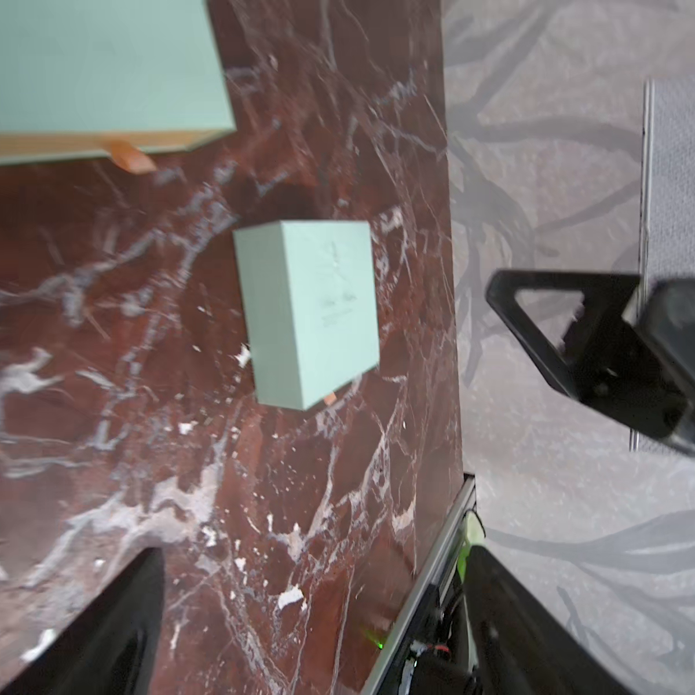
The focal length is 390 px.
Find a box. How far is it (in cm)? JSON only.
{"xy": [305, 264], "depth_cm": 20.7}
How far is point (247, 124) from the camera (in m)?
0.219
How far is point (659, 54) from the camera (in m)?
0.419
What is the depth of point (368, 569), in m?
0.351
